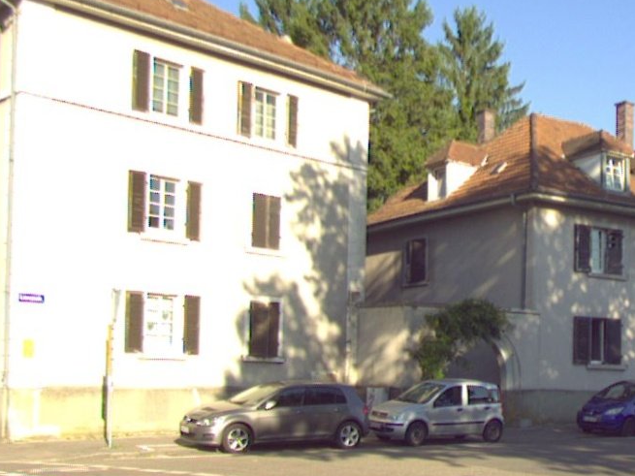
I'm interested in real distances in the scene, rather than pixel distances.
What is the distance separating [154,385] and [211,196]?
4.95m

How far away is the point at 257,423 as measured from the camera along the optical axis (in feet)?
67.4

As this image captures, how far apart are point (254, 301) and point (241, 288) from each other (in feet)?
1.49

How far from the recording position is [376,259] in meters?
37.4

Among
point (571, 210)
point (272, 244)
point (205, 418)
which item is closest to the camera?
point (205, 418)

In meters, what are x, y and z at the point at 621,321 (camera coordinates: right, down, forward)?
(10.09, 2.62, 30.97)

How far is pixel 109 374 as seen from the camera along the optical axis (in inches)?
810

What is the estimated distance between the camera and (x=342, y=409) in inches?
848

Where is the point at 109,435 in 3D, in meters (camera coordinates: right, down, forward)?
(-4.72, 4.44, 22.80)

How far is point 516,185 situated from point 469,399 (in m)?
8.51

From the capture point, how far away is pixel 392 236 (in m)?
36.4

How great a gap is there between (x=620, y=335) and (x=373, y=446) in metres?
13.5

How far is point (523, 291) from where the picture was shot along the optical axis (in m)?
29.5

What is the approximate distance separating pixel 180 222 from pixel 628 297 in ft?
49.8

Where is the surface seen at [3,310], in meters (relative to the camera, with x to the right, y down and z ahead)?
(-6.71, 1.59, 22.21)

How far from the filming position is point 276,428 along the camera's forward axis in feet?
67.8

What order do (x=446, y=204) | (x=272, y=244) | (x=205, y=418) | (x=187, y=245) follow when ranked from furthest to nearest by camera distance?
(x=446, y=204), (x=272, y=244), (x=187, y=245), (x=205, y=418)

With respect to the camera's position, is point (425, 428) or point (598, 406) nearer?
point (425, 428)

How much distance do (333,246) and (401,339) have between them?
133 inches

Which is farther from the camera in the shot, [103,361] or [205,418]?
[103,361]

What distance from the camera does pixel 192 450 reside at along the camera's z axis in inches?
802

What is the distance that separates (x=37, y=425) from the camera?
22.2m
